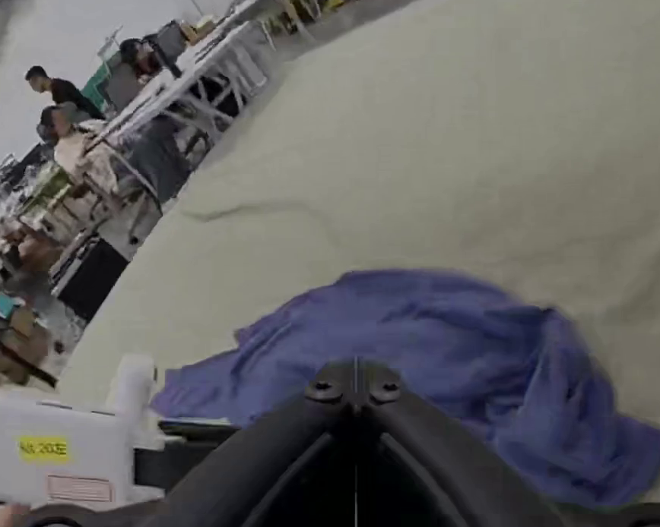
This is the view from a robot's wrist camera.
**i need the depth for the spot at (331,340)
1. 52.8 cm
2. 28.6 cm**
1.

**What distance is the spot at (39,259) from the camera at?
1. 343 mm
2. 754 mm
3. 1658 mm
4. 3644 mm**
4.

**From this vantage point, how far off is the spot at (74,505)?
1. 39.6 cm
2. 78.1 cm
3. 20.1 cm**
3.

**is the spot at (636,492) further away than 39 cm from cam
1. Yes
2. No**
2.

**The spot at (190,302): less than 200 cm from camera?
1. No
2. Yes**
2.

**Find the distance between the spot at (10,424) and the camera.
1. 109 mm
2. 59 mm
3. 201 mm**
3.

